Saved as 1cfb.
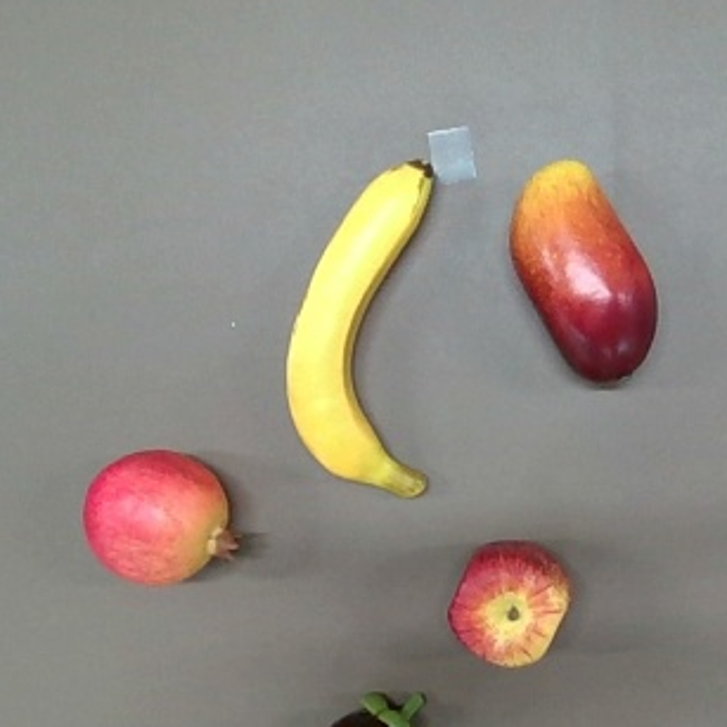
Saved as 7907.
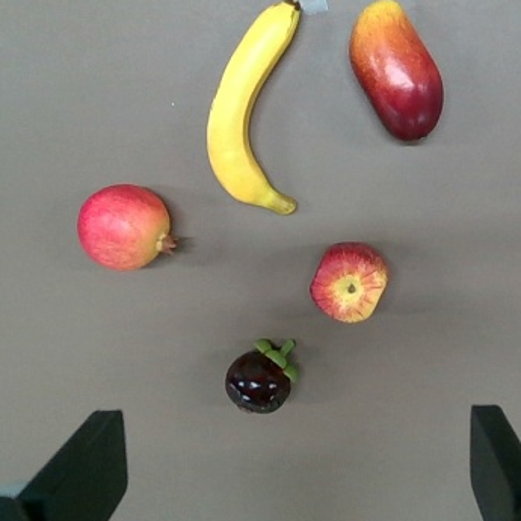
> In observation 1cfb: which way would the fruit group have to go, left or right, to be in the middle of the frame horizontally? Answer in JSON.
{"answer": "left"}
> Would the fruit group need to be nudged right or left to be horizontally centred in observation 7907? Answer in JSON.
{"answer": "left"}
